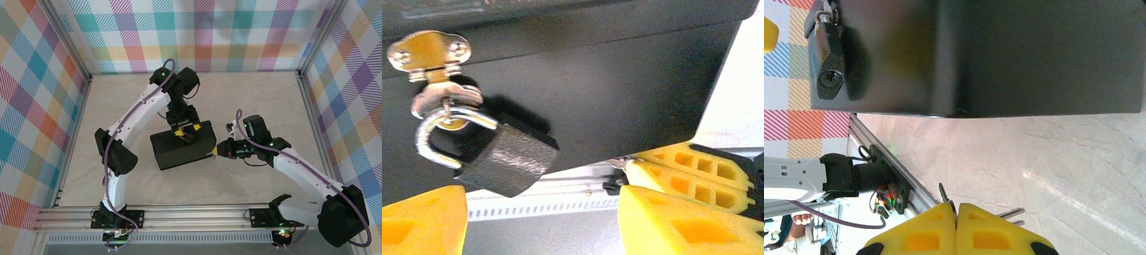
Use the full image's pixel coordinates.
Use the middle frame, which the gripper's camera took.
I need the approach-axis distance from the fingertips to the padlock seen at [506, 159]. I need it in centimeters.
2.0 centimeters
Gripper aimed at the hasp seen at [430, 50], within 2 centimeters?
No
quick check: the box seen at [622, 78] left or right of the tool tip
Right
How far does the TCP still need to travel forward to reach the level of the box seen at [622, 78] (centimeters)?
3.8 centimeters
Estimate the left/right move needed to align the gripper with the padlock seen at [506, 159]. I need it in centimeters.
Left: 1.3 centimeters
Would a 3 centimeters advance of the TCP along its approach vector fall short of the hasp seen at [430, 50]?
No
